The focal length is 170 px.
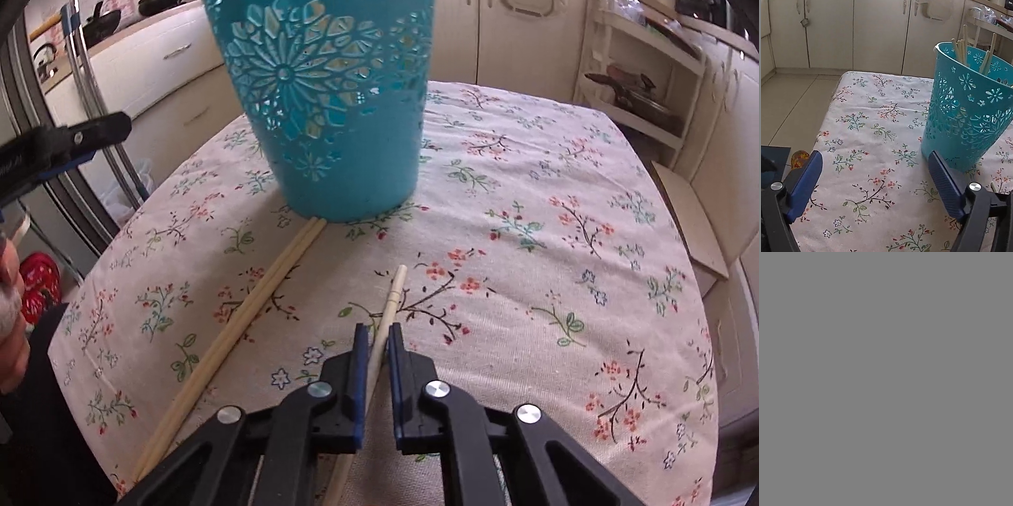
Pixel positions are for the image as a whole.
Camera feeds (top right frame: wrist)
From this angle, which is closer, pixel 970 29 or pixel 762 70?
pixel 970 29

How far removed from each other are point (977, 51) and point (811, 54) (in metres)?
1.217

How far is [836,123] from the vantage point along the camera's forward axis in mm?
274

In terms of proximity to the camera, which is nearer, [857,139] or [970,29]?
[857,139]

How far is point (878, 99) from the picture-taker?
340mm

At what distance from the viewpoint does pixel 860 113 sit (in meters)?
0.305

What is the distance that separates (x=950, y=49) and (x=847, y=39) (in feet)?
3.367

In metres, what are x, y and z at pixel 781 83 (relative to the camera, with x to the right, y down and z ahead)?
(-0.852, -0.325, 1.101)

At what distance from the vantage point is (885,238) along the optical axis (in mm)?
155

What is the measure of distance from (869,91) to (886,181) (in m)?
0.212

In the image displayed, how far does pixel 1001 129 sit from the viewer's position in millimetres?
157

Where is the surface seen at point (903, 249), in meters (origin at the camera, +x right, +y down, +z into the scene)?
(0.021, 0.140, 0.147)

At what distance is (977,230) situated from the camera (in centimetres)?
4.9

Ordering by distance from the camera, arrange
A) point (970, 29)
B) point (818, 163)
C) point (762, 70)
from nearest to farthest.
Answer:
point (818, 163)
point (970, 29)
point (762, 70)

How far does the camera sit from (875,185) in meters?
0.208

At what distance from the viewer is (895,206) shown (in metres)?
0.188

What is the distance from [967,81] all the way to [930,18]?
3.353ft
